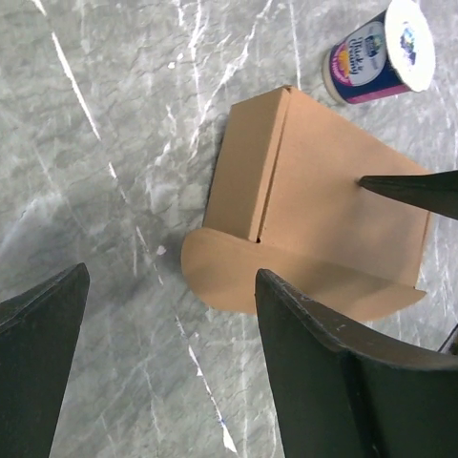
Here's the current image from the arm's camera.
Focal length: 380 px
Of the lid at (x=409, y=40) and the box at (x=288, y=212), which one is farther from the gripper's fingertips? lid
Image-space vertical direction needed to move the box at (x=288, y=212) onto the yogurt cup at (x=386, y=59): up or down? up
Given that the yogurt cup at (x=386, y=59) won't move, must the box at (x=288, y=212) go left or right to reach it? right
